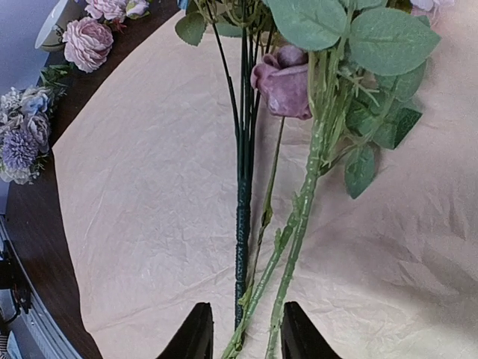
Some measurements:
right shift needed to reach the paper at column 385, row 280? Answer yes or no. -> Yes.
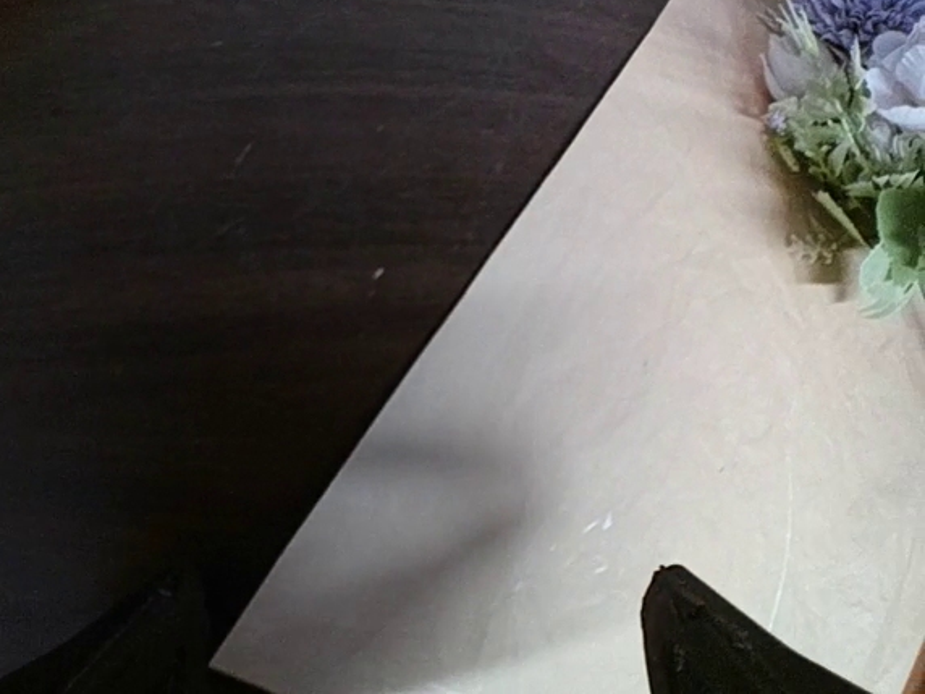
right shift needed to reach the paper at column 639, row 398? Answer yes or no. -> Yes.
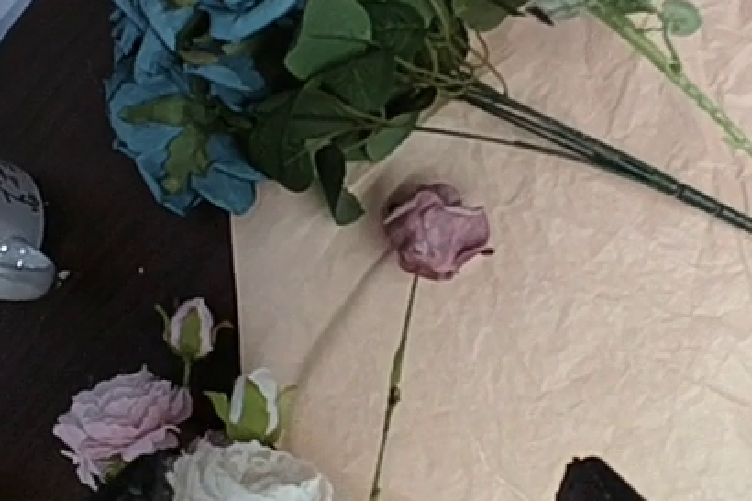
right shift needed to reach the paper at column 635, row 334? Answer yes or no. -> Yes.
